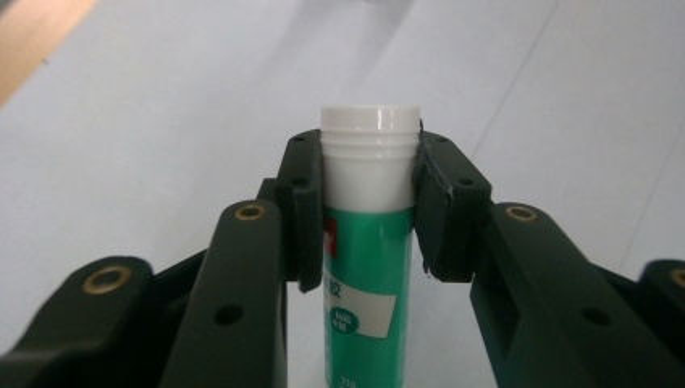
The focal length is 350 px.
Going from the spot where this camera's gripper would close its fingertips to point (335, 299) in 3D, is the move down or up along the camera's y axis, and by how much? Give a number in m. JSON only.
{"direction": "down", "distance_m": 0.037}

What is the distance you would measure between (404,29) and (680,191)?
183mm

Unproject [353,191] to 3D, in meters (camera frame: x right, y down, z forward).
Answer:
(0.003, -0.001, 0.097)

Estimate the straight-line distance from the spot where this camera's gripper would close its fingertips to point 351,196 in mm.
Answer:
11

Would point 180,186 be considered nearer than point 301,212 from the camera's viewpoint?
No

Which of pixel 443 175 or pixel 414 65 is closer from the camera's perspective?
pixel 443 175

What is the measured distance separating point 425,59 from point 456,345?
171mm

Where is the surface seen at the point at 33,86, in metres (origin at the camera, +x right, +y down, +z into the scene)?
(-0.222, -0.077, 0.250)

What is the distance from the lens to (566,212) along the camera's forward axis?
0.191 meters

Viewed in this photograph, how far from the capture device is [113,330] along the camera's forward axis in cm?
5.1

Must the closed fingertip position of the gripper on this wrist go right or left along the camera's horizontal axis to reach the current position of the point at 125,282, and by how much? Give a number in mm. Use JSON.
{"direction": "left", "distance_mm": 42}

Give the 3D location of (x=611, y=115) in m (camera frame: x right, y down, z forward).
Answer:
(0.156, -0.046, 0.202)

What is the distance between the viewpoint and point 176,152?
0.224m

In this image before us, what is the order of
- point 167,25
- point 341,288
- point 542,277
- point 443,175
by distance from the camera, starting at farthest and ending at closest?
1. point 167,25
2. point 341,288
3. point 443,175
4. point 542,277

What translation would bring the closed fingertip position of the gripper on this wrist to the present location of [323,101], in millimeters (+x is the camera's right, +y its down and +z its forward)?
(-17, -55, 116)

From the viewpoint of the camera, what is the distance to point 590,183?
193mm

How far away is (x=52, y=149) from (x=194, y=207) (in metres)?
0.114

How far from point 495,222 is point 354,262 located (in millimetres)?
42

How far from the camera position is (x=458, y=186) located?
7.9cm

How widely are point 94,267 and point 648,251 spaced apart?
237 mm

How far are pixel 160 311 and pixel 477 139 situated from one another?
0.189 m

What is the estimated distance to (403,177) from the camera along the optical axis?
0.098 meters

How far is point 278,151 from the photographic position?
0.217 meters

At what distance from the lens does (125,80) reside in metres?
0.244

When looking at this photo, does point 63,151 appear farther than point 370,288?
Yes

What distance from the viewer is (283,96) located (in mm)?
228

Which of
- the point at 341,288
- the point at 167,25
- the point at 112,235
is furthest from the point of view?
the point at 167,25
